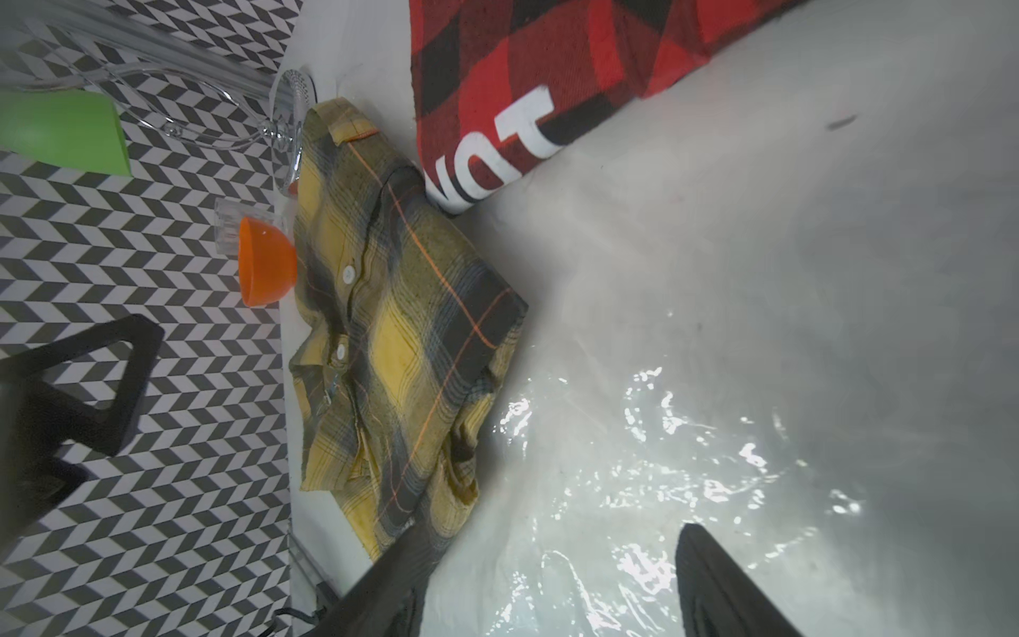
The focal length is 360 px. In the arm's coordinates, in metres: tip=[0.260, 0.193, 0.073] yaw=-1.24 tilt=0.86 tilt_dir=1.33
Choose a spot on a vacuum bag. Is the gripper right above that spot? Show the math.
Vacuum bag: at (661, 441)
Where the gripper would land: (634, 458)
Gap right in the picture ≈ 0.011 m
Gap up in the picture ≈ 0.009 m
Picture right, in the arm's axes = (cos(yaw), sin(yaw)) = (cos(-1.24), sin(-1.24)) = (0.325, -0.946)
Picture up, in the arm's axes = (-sin(yaw), cos(yaw)) = (0.946, 0.325)
Move = gap right × picture right + gap up × picture up = 0.011 × (0.325, -0.946) + 0.009 × (0.946, 0.325) = (0.012, -0.007) m
New position = tip + move = (0.260, 0.193) + (0.012, -0.007) = (0.272, 0.186) m
Distance to move = √(0.012² + (-0.007)²) = 0.014 m
Lined up (within 0.02 m)? 0.014 < 0.02, so yes
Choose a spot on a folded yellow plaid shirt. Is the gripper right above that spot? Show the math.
Folded yellow plaid shirt: at (408, 342)
Where the gripper would land: (634, 458)
Gap right in the picture ≈ -0.122 m
Gap up in the picture ≈ 0.035 m
Picture right, in the arm's axes = (cos(yaw), sin(yaw)) = (cos(-1.24), sin(-1.24)) = (0.325, -0.946)
Picture up, in the arm's axes = (-sin(yaw), cos(yaw)) = (0.946, 0.325)
Move = gap right × picture right + gap up × picture up = -0.122 × (0.325, -0.946) + 0.035 × (0.946, 0.325) = (-0.007, 0.127) m
New position = tip + move = (0.260, 0.193) + (-0.007, 0.127) = (0.253, 0.320) m
Distance to move = √((-0.007)² + 0.127²) = 0.127 m
Lined up (within 0.02 m)? 0.127 ≥ 0.02, so no
